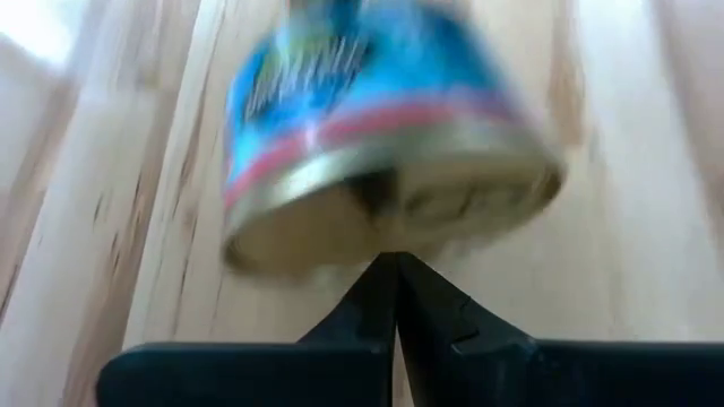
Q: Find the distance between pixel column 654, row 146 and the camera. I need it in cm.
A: 15.4 cm
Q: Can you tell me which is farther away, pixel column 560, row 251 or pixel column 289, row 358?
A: Pixel column 560, row 251
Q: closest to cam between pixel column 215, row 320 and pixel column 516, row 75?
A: Pixel column 215, row 320
